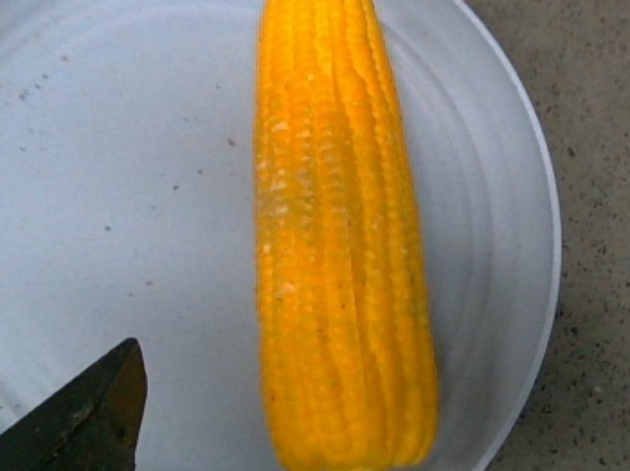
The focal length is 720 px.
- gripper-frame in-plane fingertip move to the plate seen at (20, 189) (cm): left: 11.8, then down: 4.1
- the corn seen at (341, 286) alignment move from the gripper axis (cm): left: 1.5, then down: 4.6
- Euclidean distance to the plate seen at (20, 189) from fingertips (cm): 17.4
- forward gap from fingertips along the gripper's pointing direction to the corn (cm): 7.7
